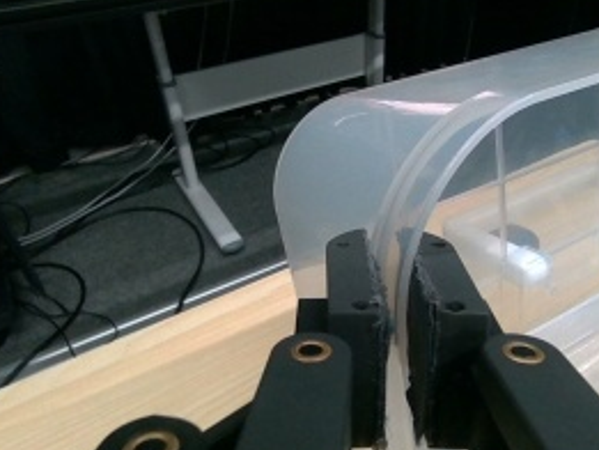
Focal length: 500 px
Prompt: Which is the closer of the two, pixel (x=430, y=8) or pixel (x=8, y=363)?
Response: pixel (x=8, y=363)

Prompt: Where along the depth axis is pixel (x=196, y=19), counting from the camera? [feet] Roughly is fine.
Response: 5

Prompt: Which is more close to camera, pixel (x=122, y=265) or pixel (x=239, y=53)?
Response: pixel (x=122, y=265)

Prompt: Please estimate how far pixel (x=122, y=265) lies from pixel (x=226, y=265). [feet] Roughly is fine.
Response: 1

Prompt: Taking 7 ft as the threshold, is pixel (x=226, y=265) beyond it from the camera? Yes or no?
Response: No

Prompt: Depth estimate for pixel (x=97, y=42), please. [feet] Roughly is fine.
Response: 6

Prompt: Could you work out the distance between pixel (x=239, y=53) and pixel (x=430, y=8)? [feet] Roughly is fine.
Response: 3

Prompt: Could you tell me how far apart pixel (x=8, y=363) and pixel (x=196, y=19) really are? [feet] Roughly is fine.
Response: 4

